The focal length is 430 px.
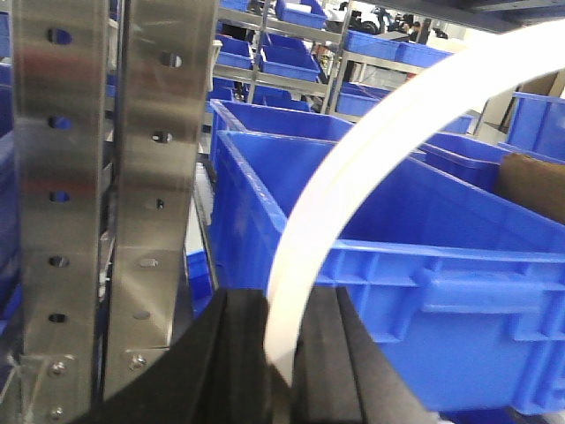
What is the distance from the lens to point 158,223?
303 millimetres

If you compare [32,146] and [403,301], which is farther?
[403,301]

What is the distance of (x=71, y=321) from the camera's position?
33.6cm

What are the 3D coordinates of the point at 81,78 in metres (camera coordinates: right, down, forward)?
(-0.105, -0.063, 0.242)

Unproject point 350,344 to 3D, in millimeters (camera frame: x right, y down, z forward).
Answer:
(16, 31, 90)

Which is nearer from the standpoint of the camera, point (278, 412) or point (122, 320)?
point (278, 412)

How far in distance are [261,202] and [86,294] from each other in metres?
0.151

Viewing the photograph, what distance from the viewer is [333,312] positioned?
0.331ft

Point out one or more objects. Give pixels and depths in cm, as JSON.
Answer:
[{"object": "slim white curved PVC pipe", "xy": [305, 225], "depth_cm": 10.6}, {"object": "big blue plastic bin", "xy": [425, 265], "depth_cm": 33.3}]

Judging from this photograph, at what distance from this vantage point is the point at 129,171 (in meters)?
0.283

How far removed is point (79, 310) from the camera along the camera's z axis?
0.331 meters

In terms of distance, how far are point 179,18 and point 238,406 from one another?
9.12 inches

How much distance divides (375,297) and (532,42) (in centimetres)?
26.3

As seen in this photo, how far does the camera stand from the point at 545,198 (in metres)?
0.708

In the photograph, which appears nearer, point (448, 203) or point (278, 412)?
point (278, 412)

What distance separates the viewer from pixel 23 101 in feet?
0.790

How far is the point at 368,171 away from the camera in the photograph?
102 millimetres

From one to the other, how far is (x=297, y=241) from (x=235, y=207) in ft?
1.329
